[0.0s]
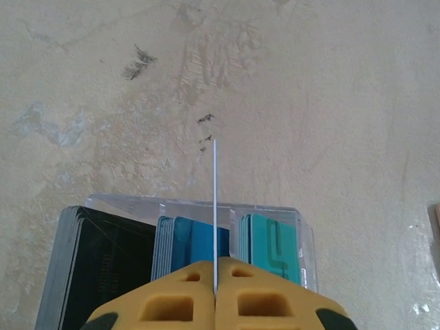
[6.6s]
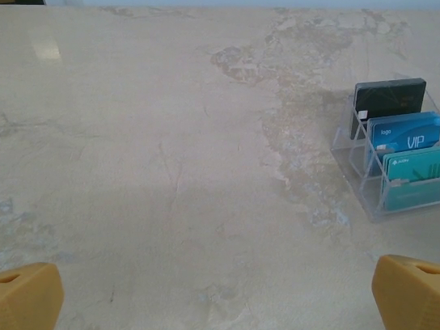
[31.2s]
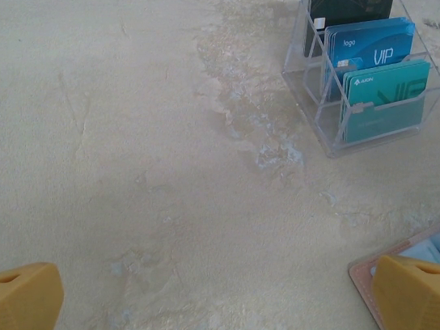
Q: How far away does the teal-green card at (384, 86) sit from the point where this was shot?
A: 25.8 centimeters
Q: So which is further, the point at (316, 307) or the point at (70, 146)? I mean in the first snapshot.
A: the point at (70, 146)
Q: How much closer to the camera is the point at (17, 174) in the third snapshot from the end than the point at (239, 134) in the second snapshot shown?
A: 15.2 centimeters
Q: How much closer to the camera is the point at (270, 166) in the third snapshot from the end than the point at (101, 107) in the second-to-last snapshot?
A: 15.0 centimeters
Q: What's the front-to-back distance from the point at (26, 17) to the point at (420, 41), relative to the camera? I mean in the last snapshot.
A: 8.7 centimeters
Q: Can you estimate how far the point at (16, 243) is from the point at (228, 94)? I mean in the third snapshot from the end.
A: 17.6 centimeters
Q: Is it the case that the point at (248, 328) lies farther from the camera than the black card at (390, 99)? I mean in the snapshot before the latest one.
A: no
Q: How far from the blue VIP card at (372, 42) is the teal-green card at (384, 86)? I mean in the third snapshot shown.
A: 3.8 centimeters
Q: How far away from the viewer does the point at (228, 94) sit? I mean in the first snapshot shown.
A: 23.8 centimeters
